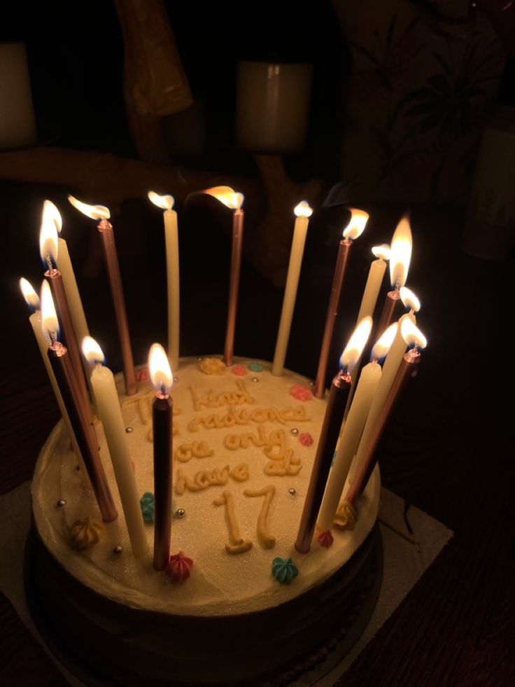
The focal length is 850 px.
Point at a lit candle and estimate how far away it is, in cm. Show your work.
Position in the image: (75, 405)
Opposite edges: (43, 281), (110, 521)
Size in the image = √((110 − 43)² + (521 − 281)²) = 249 px
True size ≈ 12.7 cm
Distance from the camera = focal length × true size ÷ size in the image = 850 × 12.7 ÷ 249 = 43.4 cm
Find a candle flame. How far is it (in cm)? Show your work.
Position in the image: (400, 253)
Opposite edges: (395, 287), (404, 215)
Size in the image = √((404 − 395)² + (287 − 215)²) = 73 px
True size ≈ 4.2 cm
Distance from the camera = focal length × true size ÷ size in the image = 850 × 4.2 ÷ 73 = 48.9 cm
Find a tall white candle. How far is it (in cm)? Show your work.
Position in the image: (117, 443)
Opposite edges: (88, 336), (143, 554)
Size in the image = √((143 − 88)² + (554 − 336)²) = 225 px
True size ≈ 11.6 cm
Distance from the camera = focal length × true size ÷ size in the image = 850 × 11.6 ÷ 225 = 43.8 cm
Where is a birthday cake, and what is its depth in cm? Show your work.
Position in the image: (211, 540)
Opposite edges: (57, 650), (326, 406)
Size in the image = √((326 − 57)² + (650 − 406)²) = 363 px
True size ≈ 20.7 cm
Distance from the camera = focal length × true size ÷ size in the image = 850 × 20.7 ÷ 363 = 48.5 cm
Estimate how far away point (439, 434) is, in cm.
67.0
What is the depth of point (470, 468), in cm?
63.9
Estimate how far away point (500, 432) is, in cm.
67.6
